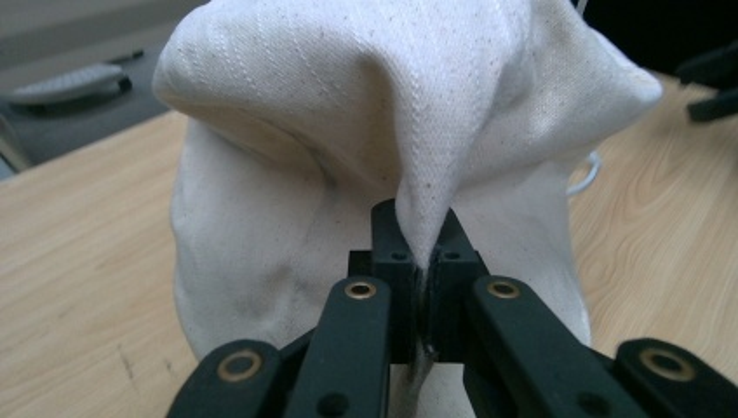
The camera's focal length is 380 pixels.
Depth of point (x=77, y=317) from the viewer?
~0.263 meters
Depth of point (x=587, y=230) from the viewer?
~0.313 meters
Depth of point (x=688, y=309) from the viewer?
~0.262 meters
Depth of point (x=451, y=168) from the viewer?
~0.088 meters
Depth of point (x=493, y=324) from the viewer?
~0.062 meters
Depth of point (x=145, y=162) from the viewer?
~0.384 meters
